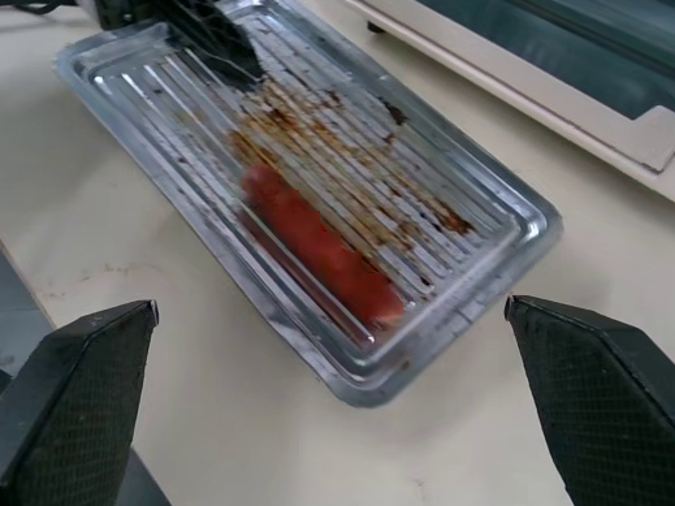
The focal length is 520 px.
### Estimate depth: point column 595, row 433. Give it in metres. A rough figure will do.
Its depth is about 0.07 m.

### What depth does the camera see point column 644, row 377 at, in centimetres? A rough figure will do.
About 7 cm.

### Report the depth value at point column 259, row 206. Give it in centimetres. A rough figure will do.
Estimated at 24 cm.

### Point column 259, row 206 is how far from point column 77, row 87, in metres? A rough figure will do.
Close to 0.11 m.

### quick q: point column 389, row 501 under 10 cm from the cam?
No.

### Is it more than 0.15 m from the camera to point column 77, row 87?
Yes.

